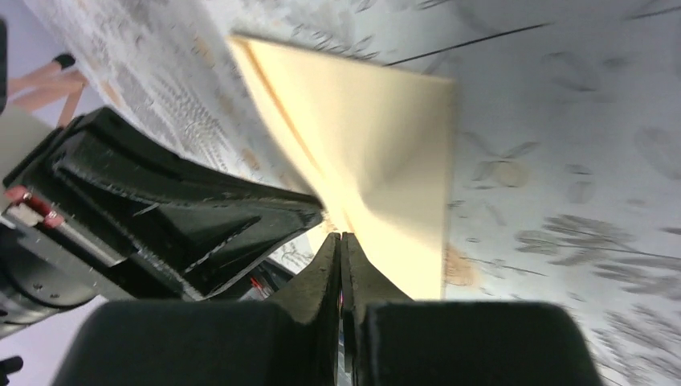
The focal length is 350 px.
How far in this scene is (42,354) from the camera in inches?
26.19

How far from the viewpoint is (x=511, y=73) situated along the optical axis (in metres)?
0.08

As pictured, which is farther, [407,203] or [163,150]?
[163,150]

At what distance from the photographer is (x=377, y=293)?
3.19 inches

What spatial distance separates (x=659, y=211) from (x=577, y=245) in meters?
0.02

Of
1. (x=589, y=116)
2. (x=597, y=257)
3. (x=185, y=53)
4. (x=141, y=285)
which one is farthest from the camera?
(x=185, y=53)

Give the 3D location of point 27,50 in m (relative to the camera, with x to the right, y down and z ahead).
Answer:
(-0.540, -0.250, 0.588)

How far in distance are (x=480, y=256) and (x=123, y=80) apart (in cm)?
41.1

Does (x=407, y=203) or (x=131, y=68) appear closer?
(x=407, y=203)

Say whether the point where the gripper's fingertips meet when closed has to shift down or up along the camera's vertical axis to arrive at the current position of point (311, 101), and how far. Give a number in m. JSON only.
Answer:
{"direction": "up", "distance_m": 0.058}

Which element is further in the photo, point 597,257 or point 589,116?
point 597,257

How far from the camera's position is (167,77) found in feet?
0.86

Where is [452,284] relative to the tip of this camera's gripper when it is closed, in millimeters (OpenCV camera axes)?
(51, 22, 10)

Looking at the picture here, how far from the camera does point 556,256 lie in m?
0.11

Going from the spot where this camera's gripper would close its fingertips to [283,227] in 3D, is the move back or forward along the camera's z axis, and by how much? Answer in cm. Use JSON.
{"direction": "forward", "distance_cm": 4.6}

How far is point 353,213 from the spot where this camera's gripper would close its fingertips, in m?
0.03

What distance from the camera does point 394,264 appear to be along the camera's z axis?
0.606 ft

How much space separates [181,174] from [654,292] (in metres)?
0.18

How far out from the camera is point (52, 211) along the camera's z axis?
0.13 m

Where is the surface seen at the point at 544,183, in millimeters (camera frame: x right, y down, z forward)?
(54, -4, 93)

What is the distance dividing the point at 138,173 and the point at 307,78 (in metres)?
0.09

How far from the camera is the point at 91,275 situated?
150 mm

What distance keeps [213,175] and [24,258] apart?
0.09 metres

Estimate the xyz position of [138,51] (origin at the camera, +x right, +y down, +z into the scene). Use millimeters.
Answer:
(-162, -115, 272)

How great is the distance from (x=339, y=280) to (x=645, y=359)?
0.324 feet

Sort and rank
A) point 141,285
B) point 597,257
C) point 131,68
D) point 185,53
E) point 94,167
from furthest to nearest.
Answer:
point 131,68 > point 185,53 > point 141,285 > point 94,167 > point 597,257

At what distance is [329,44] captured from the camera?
0.12m
